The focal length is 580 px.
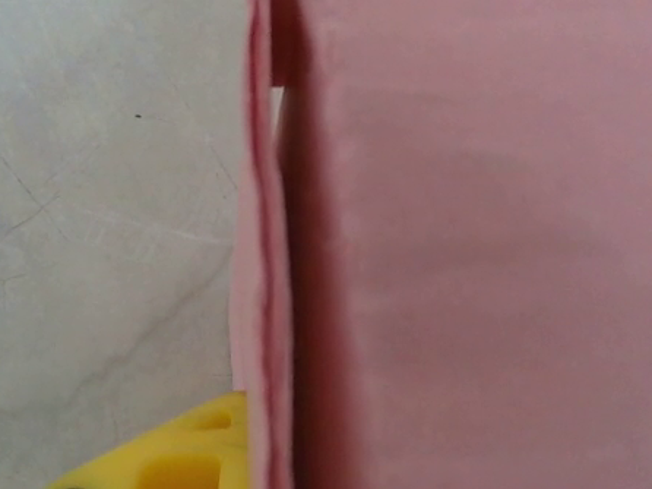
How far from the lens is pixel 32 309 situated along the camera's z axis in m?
0.121

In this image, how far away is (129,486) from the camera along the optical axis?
64mm

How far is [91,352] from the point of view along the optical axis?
122 mm

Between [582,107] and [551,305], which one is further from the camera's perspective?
[582,107]

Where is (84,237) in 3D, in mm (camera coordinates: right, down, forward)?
(-55, -1, 126)

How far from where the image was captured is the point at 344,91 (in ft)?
0.448

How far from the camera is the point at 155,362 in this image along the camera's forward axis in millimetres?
125

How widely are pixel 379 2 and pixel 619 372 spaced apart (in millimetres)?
103

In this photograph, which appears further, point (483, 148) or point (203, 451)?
point (483, 148)

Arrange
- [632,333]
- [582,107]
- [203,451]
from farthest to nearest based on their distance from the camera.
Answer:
[582,107], [632,333], [203,451]

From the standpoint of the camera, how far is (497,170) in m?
0.132

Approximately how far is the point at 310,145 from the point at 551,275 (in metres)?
0.058

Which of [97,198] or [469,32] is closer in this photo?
[97,198]

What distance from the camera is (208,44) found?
0.140 metres

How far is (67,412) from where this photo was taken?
11.9 centimetres

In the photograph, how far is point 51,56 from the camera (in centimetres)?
13.1

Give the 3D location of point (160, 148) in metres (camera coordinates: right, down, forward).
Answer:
(-0.040, -0.023, 0.133)

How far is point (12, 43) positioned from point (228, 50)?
53mm

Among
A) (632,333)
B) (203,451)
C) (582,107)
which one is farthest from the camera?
(582,107)

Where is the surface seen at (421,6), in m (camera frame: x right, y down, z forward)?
(0.025, -0.063, 0.151)

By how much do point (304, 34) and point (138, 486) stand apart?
114 mm

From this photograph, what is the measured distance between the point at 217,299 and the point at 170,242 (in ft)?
0.056

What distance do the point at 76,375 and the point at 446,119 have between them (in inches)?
4.00
